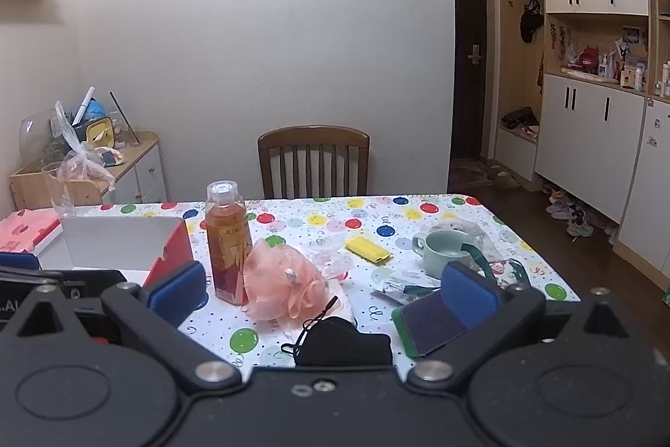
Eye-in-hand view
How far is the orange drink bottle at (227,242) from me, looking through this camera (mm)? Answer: 504 mm.
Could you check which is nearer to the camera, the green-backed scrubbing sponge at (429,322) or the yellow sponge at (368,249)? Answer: The green-backed scrubbing sponge.
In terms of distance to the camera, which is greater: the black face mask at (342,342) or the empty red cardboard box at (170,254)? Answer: The empty red cardboard box.
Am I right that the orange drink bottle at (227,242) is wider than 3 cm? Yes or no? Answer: Yes.
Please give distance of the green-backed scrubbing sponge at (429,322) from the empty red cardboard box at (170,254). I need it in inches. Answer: 14.8 in.
